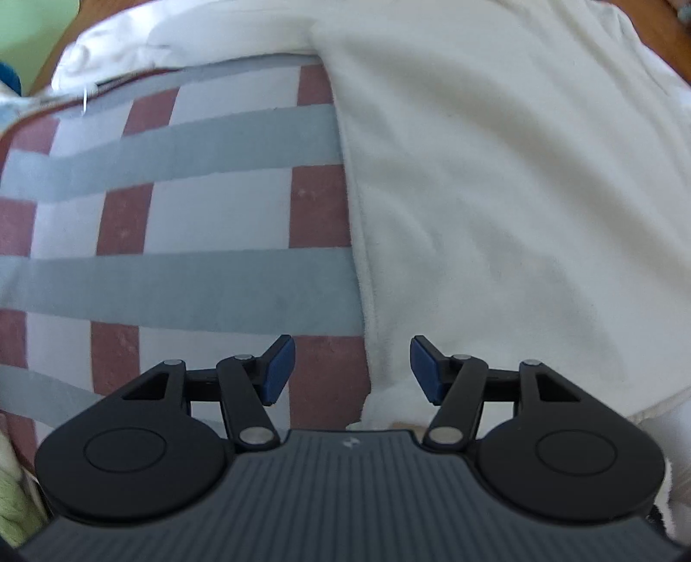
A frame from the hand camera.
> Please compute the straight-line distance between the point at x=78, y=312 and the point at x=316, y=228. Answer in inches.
9.5
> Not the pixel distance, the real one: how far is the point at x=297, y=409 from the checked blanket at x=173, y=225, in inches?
6.8
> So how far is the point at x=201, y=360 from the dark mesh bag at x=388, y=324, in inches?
no dark mesh bag in view
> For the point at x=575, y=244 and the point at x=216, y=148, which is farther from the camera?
point at x=216, y=148
